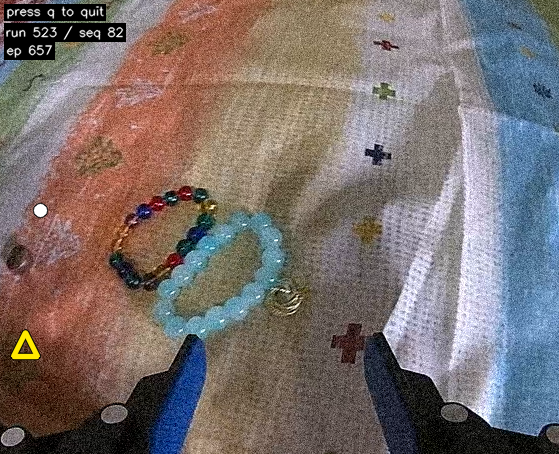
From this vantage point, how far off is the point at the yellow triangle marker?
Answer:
17.4 cm, roughly.
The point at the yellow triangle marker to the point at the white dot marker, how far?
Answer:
Just about 9.5 cm.
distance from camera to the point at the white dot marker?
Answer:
About 21.9 cm.
